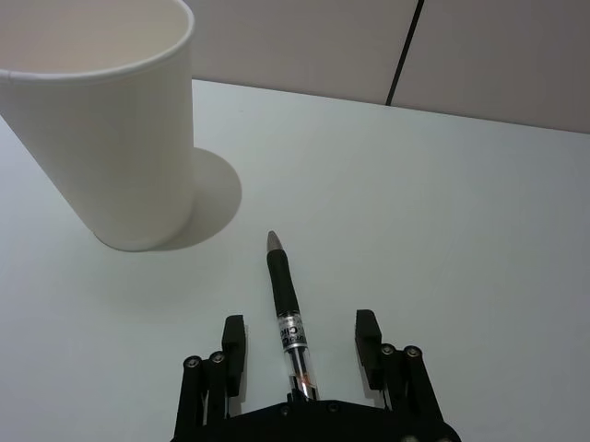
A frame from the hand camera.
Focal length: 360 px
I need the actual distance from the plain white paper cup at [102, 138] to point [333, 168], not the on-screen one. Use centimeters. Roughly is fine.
Just about 16 centimeters.
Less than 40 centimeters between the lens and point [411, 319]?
yes
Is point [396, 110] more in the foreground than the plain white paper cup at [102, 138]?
no
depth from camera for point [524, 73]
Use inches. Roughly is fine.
Depth: 11 inches.
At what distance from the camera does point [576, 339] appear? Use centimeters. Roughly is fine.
22 centimeters or so.
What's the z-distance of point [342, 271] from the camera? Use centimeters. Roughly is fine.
23 centimeters.
